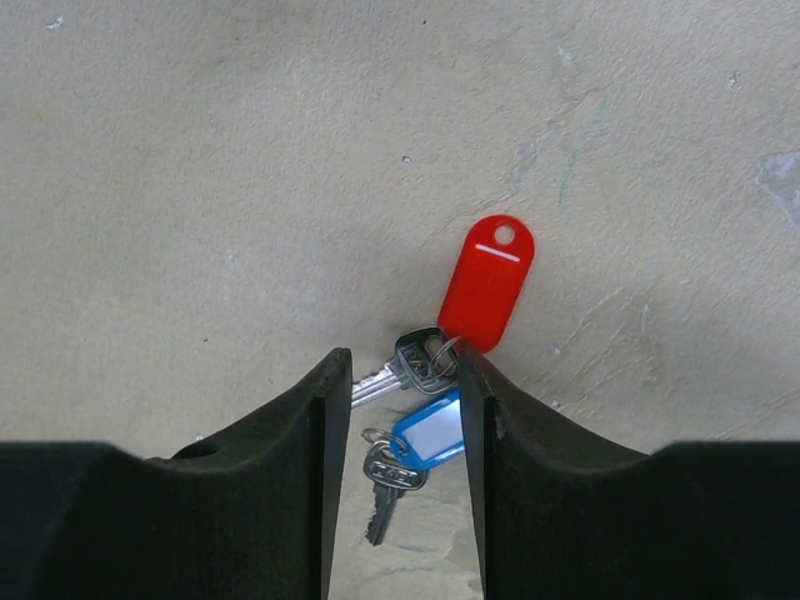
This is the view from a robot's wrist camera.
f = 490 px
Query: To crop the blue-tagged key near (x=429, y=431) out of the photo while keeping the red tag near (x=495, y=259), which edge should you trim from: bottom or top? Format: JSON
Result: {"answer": "bottom"}
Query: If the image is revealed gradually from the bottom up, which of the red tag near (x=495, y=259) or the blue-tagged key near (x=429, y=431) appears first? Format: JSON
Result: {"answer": "the blue-tagged key"}
